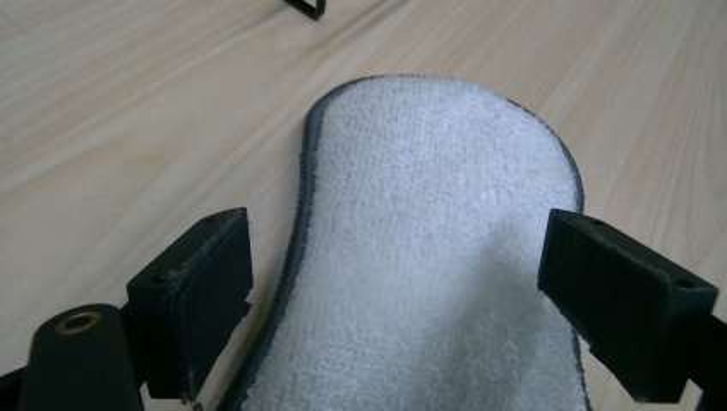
Input: Is the camera closer to point (174, 252) than to point (482, 178)?
(1) No
(2) Yes
Output: 2
Input: Is the white terry insole at (429, 257) nearer than 30 centimeters to the camera or not?
(1) Yes
(2) No
Output: 1
Input: Estimate how far from the lens point (54, 35) is.
(1) 7.5 centimeters
(2) 26.1 centimeters
(3) 14.0 centimeters
Output: 3
Input: Camera-to-point (554, 158) range?
(1) 27.3 centimeters
(2) 50.4 centimeters
(3) 8.0 centimeters
(4) 14.7 centimeters
Output: 4
